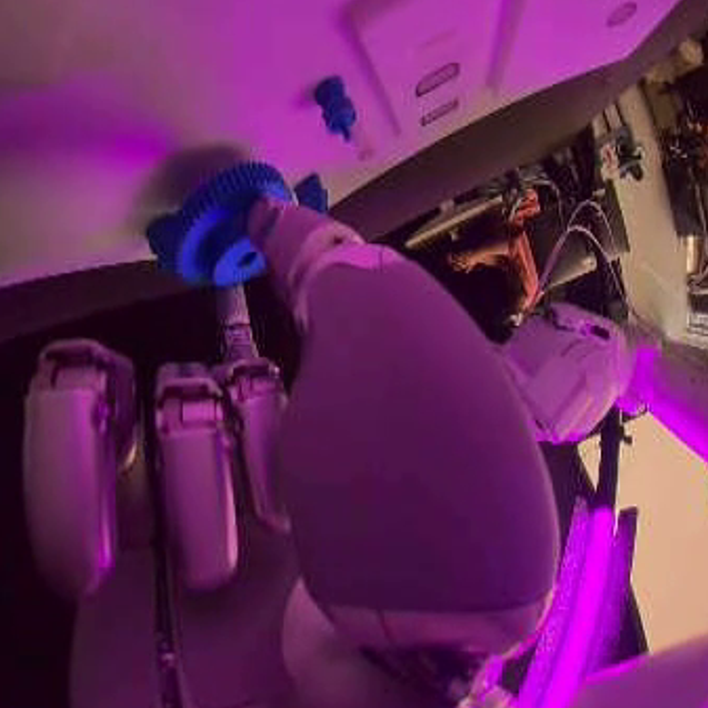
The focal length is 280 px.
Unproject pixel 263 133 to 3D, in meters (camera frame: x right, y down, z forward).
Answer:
(-0.039, -0.082, 0.111)

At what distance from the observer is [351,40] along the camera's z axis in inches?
3.17

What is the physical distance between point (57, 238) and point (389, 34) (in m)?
0.16

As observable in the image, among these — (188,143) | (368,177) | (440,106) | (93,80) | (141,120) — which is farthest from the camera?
(368,177)

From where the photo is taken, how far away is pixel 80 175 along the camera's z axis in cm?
6.3

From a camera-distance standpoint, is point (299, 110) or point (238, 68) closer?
point (238, 68)

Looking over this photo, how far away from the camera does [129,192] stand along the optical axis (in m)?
0.09

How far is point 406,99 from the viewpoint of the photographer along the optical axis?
12.6 cm

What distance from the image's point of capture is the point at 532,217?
4.362 ft

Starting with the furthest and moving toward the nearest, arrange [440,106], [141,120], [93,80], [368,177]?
[368,177], [440,106], [141,120], [93,80]

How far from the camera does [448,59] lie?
10.4 cm

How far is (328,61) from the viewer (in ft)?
0.28

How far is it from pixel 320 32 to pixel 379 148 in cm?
12.1

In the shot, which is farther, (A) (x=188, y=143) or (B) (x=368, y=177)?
(B) (x=368, y=177)

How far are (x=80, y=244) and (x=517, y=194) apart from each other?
142.6 cm

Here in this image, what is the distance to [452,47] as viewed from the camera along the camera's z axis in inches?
3.79

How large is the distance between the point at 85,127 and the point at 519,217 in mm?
1676

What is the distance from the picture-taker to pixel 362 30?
74 mm

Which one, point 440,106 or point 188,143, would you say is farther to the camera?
point 440,106

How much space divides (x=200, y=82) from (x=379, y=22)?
2.48 inches

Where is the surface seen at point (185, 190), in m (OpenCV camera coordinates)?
(-0.084, -0.067, 0.118)

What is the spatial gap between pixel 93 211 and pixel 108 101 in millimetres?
58

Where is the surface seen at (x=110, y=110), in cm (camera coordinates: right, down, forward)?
(-7.1, -5.9, 5.2)
